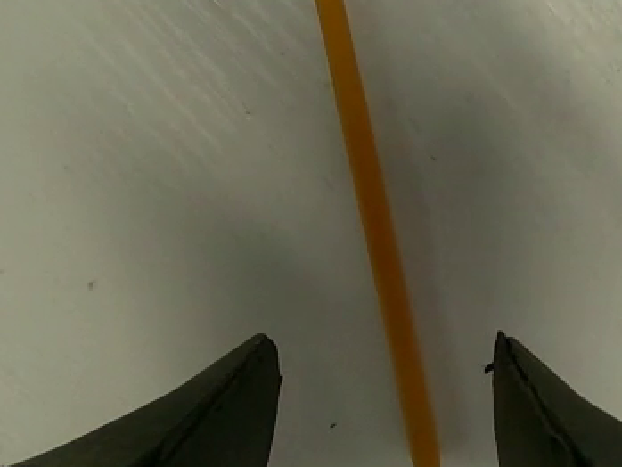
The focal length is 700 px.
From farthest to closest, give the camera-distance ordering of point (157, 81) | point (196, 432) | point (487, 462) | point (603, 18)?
point (487, 462) → point (157, 81) → point (603, 18) → point (196, 432)

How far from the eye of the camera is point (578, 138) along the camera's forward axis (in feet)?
0.472

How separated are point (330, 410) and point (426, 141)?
0.078 m

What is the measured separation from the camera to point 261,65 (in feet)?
0.504

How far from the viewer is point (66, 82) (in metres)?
0.165

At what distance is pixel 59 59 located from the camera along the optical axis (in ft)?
0.535

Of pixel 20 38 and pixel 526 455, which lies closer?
pixel 526 455

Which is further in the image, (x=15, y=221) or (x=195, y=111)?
(x=15, y=221)

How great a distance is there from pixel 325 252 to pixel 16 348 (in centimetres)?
9.1

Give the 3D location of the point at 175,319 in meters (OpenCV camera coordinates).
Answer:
(-0.034, 0.022, 0.184)

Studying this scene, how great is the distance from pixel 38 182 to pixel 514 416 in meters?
0.125

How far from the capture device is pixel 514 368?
0.116 m

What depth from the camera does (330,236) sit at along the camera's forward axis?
165 millimetres

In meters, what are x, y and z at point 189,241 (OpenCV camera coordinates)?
(-0.028, 0.002, 0.174)

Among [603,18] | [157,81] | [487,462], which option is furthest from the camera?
[487,462]

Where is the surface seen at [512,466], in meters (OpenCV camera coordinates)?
(0.034, 0.040, 0.113)

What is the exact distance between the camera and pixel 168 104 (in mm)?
162

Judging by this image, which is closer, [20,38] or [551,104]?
[551,104]

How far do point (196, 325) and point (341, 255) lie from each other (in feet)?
0.143

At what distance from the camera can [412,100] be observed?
149 mm

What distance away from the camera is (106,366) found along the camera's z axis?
0.638 feet

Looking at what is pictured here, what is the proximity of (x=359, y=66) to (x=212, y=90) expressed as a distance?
3.3 cm
